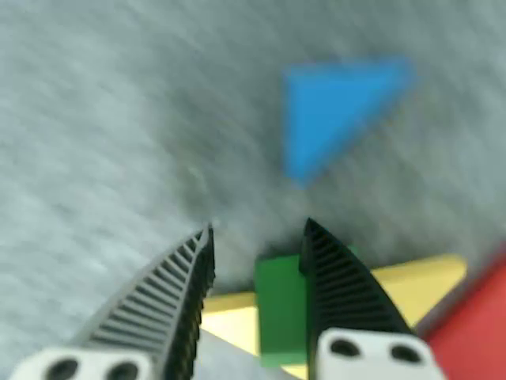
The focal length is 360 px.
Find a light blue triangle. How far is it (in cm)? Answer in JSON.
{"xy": [333, 99], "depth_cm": 9.7}
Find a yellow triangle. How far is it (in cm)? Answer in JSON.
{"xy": [417, 284], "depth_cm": 11.8}
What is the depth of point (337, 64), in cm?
10.4
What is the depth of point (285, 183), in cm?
11.5
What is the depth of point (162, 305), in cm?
8.8
